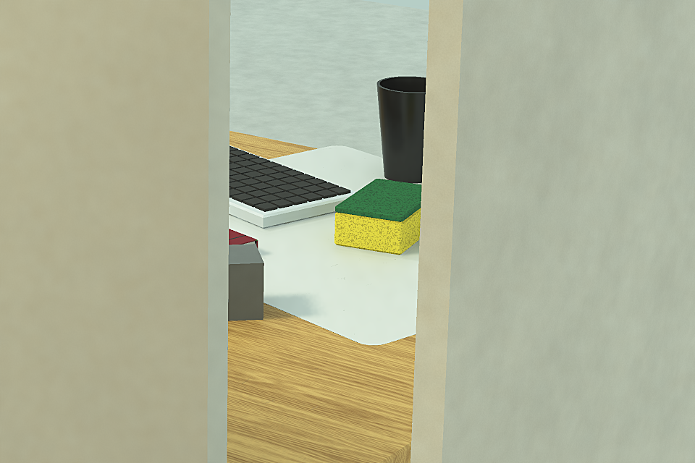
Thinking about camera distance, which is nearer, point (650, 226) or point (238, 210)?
point (650, 226)

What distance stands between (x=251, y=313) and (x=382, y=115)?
45.3 centimetres

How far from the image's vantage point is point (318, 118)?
544.8 cm

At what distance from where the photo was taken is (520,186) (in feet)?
3.473

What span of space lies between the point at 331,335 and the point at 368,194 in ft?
0.926

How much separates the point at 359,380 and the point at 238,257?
18.4 centimetres

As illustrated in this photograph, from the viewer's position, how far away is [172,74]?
1.078 m

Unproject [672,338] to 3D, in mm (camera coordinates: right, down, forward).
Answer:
(225, 74, 1304)

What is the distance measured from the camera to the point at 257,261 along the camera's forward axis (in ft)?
5.254

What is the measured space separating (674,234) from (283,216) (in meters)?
0.657

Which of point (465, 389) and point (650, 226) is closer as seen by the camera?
point (465, 389)

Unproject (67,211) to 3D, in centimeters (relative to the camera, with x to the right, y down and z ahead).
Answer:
(-17.1, -1.2, 115.0)

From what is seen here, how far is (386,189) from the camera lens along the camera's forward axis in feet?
6.087

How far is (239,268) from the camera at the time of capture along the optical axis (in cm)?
159.5

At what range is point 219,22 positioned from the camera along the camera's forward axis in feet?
3.488

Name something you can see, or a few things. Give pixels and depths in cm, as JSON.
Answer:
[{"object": "sponge", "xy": [380, 217], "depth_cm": 178.1}]

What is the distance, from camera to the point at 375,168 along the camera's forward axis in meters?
2.066
